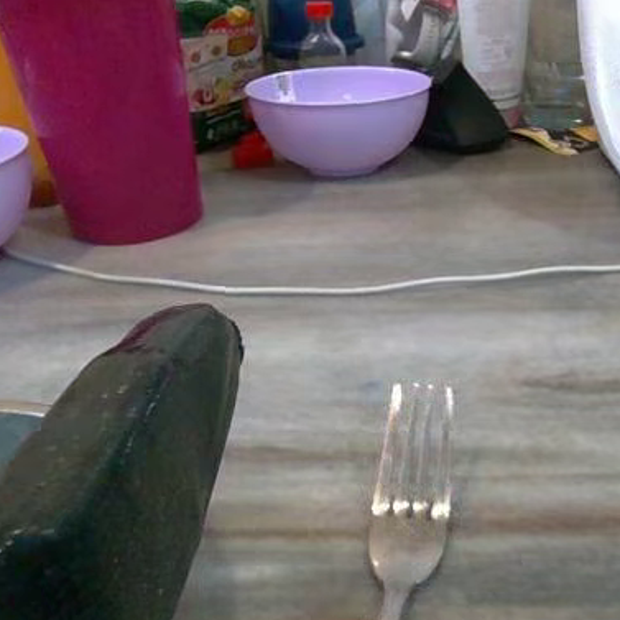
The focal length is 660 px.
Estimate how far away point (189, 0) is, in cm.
51.8
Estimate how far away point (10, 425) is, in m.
0.213
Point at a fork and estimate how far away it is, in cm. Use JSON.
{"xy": [407, 523], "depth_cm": 20.7}
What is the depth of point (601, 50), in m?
0.384
